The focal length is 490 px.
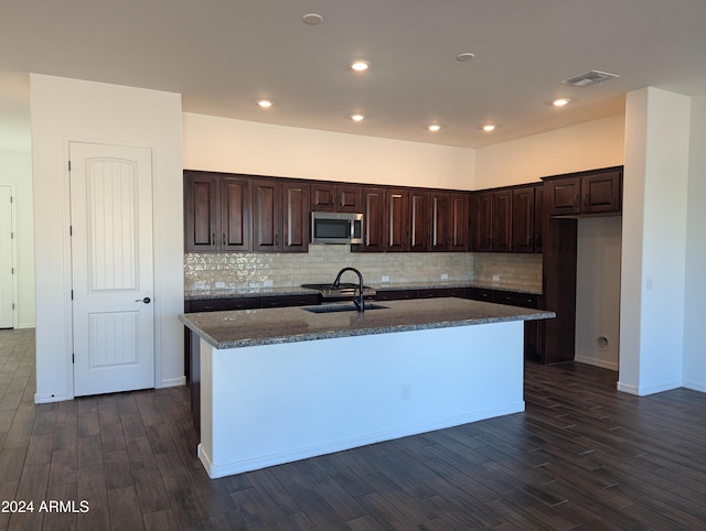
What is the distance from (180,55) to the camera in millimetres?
3957

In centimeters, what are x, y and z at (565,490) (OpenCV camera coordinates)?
(127, 135, 294)

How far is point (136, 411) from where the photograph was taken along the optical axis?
4.32m

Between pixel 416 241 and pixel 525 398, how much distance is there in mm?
2860

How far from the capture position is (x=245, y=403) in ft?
10.4

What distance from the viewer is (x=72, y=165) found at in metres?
4.61

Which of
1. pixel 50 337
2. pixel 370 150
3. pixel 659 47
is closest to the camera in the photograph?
pixel 659 47

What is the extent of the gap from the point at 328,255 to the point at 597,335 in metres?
3.58

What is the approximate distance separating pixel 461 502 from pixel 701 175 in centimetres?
432

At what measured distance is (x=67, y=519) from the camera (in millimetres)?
2609

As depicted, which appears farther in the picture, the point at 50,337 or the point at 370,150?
the point at 370,150

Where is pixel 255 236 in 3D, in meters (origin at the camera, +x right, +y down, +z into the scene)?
(-1.15, -0.35, 5.80)

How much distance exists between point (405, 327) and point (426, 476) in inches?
37.7

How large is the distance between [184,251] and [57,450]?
251 centimetres

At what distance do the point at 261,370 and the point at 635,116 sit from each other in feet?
14.3

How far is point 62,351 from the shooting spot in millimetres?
4629

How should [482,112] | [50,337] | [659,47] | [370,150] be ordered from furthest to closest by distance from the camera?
[370,150] > [482,112] > [50,337] > [659,47]

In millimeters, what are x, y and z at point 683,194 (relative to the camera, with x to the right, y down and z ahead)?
(3434, -740, 5105)

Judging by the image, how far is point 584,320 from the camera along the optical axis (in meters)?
6.30

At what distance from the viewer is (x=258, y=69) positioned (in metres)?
4.27

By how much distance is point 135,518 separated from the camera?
8.59 feet

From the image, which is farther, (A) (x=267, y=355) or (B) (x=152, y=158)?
(B) (x=152, y=158)

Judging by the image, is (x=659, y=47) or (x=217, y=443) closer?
(x=217, y=443)
